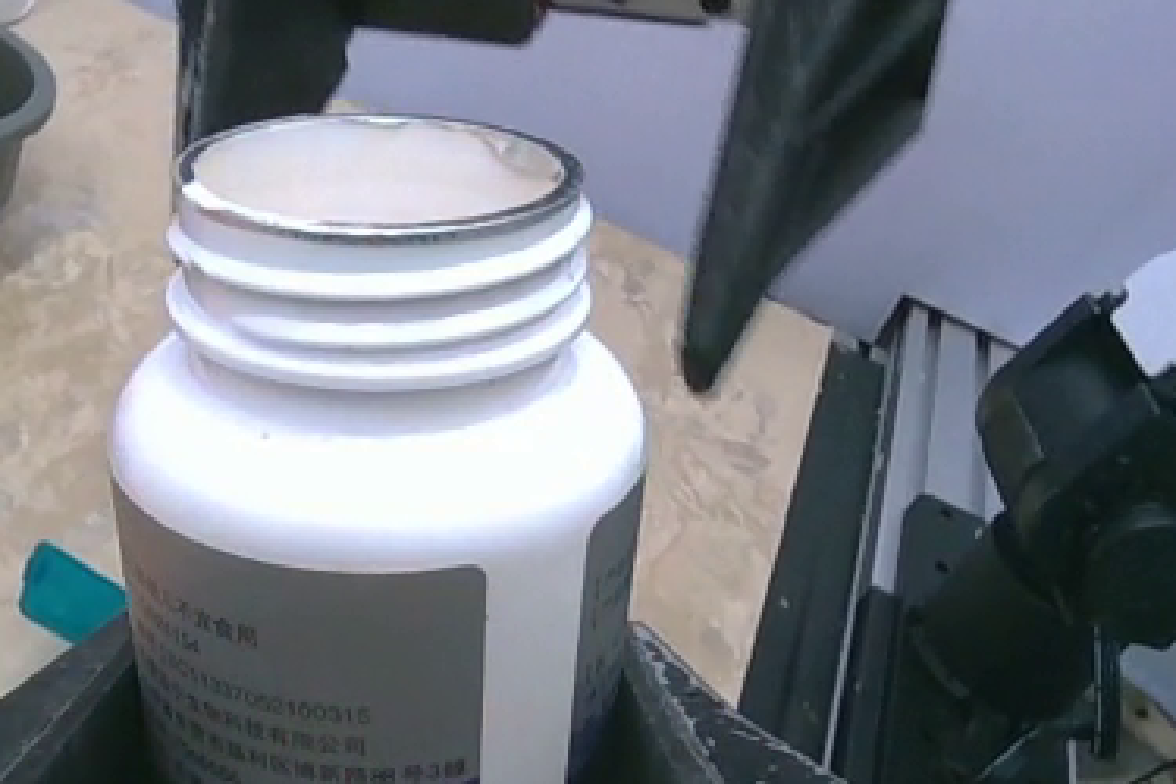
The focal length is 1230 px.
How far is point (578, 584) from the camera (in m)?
0.11
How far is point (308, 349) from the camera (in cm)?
9.4
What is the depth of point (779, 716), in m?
0.45
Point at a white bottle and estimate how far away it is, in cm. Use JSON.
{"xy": [381, 434], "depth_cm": 9.7}
